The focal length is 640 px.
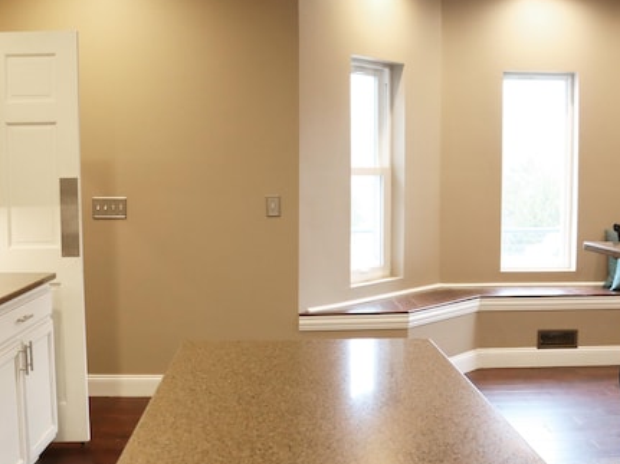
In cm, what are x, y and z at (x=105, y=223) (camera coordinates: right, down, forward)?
(-122, -5, 377)

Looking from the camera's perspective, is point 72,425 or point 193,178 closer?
point 72,425

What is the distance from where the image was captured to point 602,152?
4984 mm

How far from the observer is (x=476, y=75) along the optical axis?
4834 millimetres

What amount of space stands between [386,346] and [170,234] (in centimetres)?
244

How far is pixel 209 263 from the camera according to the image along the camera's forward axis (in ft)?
12.6

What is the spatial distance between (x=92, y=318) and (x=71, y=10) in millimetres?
1823

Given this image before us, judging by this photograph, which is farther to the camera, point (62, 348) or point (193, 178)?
point (193, 178)

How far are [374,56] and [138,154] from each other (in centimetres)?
169

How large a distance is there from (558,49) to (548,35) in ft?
0.43

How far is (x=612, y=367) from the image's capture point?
469cm

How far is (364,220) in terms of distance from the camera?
14.9 feet

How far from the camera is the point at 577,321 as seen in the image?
4.70 meters

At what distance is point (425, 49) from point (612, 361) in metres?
2.60

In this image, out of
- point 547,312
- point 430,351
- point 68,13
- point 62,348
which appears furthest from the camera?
point 547,312

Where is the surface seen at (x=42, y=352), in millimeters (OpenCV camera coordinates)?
(-1192, 539, 2781)

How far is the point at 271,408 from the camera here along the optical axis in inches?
45.3

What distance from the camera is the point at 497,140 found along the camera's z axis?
4874 millimetres

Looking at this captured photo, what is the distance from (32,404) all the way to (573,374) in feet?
11.5

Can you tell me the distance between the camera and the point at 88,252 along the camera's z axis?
3771 millimetres

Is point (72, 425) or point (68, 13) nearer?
point (72, 425)

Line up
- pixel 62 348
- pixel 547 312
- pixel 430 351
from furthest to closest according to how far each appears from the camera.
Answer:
1. pixel 547 312
2. pixel 62 348
3. pixel 430 351

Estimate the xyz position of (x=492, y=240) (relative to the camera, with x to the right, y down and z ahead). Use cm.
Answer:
(136, 7, 492)
